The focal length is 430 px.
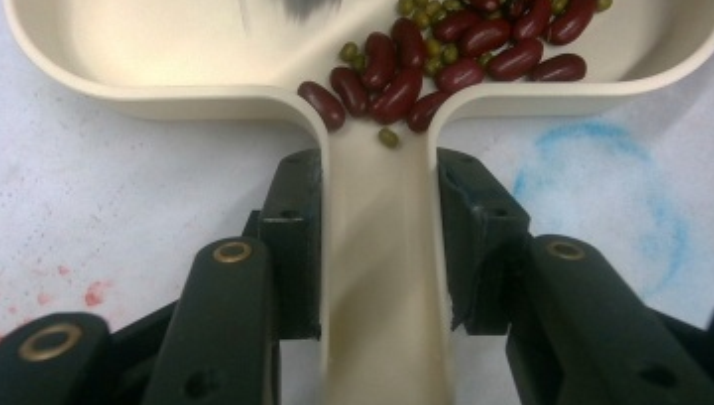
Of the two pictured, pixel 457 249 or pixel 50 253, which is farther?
pixel 50 253

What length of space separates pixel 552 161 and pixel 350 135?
0.180 ft

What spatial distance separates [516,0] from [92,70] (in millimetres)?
109

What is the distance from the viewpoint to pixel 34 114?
0.12 m

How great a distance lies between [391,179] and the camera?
106mm

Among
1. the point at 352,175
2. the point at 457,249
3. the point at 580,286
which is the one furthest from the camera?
the point at 352,175

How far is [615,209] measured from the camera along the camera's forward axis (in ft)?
0.37

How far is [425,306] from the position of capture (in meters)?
0.10

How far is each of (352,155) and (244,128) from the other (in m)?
0.03

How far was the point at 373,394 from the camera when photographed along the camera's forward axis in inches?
3.75

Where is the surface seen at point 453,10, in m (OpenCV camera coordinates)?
(0.025, -0.050, 0.113)

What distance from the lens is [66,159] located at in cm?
11.5

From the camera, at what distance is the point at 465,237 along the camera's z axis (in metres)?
0.08

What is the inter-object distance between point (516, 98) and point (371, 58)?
36 mm

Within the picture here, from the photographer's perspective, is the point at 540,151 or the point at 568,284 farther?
the point at 540,151

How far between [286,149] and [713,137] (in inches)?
4.54

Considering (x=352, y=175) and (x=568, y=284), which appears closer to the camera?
(x=568, y=284)

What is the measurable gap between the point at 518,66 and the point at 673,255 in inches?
2.49

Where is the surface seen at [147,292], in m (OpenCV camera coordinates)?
(-0.053, 0.023, 0.107)

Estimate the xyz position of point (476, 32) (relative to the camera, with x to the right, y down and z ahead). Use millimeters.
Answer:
(30, -42, 108)

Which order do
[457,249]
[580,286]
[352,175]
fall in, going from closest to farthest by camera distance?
[580,286]
[457,249]
[352,175]

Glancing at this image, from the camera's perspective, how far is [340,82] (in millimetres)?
107

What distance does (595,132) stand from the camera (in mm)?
118
